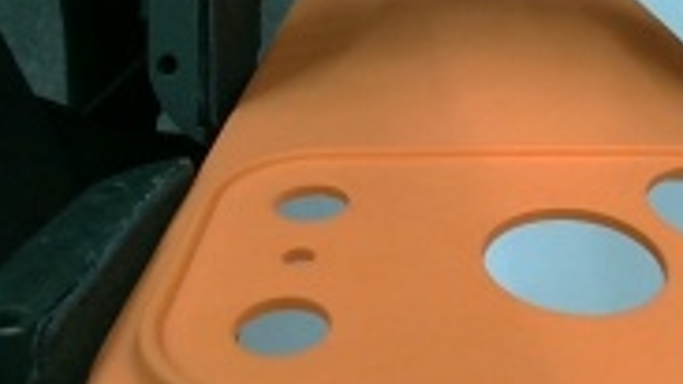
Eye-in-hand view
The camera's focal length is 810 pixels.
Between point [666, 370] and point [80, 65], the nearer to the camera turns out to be point [666, 370].
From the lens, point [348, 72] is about 11.2 cm away.
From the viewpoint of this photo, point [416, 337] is 6.4 cm away.
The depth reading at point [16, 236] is 27.2 cm.
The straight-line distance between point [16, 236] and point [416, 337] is 23.4 cm.
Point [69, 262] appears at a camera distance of 7.2 cm.
